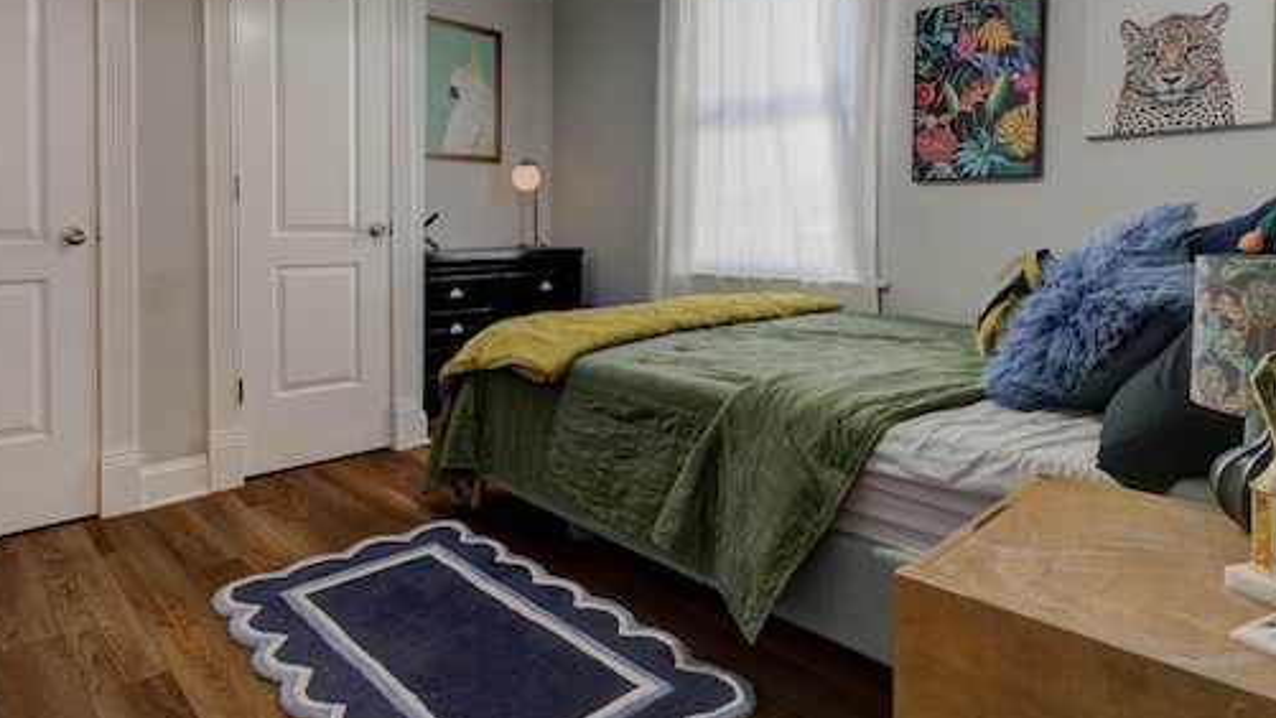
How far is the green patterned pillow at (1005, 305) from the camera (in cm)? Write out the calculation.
Edge pixels: (1049, 249), (980, 351)
Actual size ≈ 30.9 cm
Size in the image = √((1049 − 980)² + (351 − 249)²) = 123 px
Focal length ≈ 770 px
Depth = focal length × actual size ÷ size in the image = 770 × 30.9 ÷ 123 = 193.4 cm
